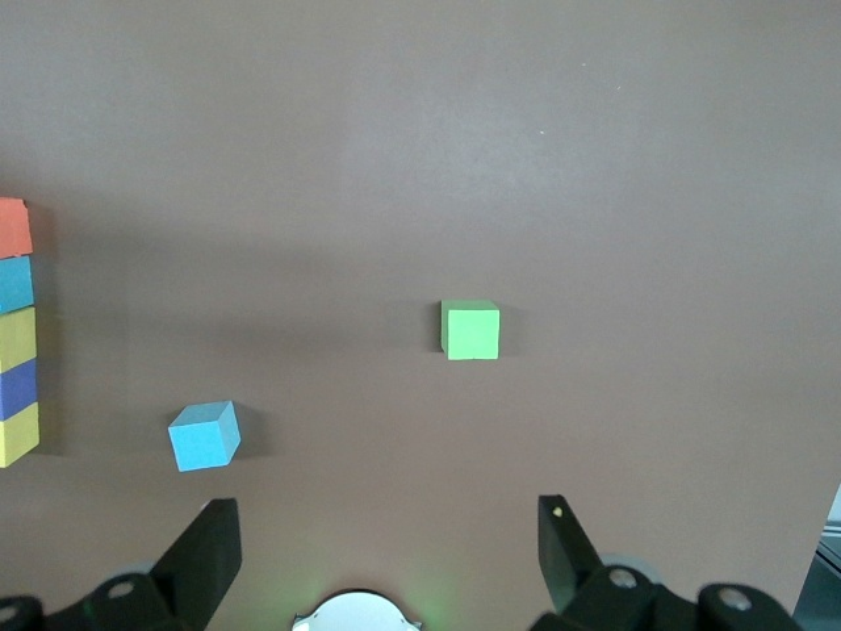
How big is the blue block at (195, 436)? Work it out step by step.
Actual size ~ 7.6 cm
Edge pixels: (171, 440), (237, 431)
Apparent size = sqrt((237 - 171)**2 + (440 - 431)**2) = 67 px
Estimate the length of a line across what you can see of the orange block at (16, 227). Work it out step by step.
Actual size ~ 6.3 cm
Edge pixels: (16, 199), (16, 255)
Apparent size = 255 - 199 = 56 px
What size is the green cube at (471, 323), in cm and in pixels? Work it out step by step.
Actual size ~ 7.0 cm
Edge pixels: (471, 300), (471, 359)
Apparent size = 359 - 300 = 59 px
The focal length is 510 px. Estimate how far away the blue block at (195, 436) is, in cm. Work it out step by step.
Depth = focal length * actual size / apparent size = 510 * 7.6 / 67 = 57.9 cm
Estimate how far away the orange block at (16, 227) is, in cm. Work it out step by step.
Depth = focal length * actual size / apparent size = 510 * 6.3 / 56 = 57.4 cm
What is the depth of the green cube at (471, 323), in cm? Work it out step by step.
Depth = focal length * actual size / apparent size = 510 * 7.0 / 59 = 60.5 cm
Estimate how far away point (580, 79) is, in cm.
57.9
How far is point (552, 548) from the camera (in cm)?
13.3
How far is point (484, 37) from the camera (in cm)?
56.3
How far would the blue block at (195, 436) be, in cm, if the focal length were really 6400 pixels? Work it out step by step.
Depth = focal length * actual size / apparent size = 6400 * 7.6 / 67 = 726.0 cm
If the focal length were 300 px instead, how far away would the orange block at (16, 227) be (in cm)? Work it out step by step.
Depth = focal length * actual size / apparent size = 300 * 6.3 / 56 = 33.8 cm
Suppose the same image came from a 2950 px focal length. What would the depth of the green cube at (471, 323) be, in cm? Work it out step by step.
Depth = focal length * actual size / apparent size = 2950 * 7.0 / 59 = 350.0 cm
